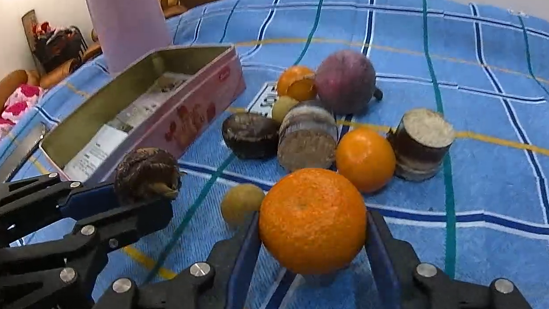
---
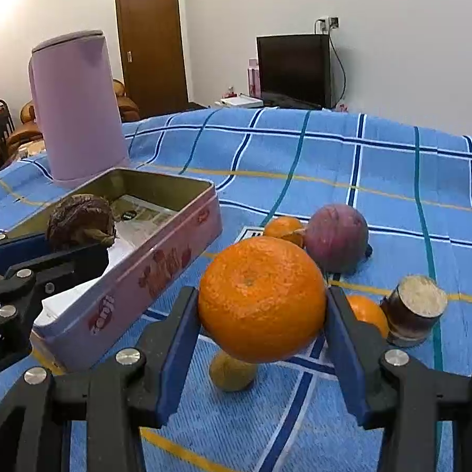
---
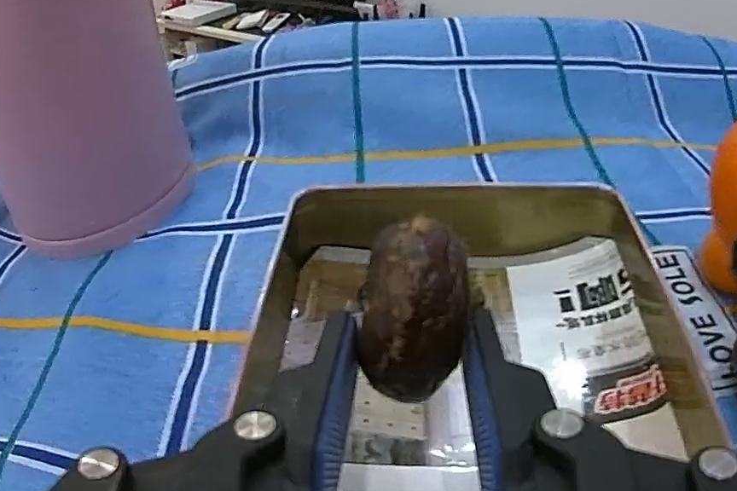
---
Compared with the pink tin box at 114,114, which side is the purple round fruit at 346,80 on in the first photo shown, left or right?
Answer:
right
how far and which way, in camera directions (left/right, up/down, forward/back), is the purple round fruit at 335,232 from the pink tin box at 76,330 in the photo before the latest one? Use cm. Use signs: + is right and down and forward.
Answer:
[+16.5, -5.6, +6.5]
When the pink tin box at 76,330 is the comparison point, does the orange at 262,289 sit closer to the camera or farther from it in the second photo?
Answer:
closer
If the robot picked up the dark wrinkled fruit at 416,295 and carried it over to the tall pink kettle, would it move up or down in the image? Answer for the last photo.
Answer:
up
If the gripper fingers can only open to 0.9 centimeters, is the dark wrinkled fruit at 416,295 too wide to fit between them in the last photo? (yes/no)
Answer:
yes
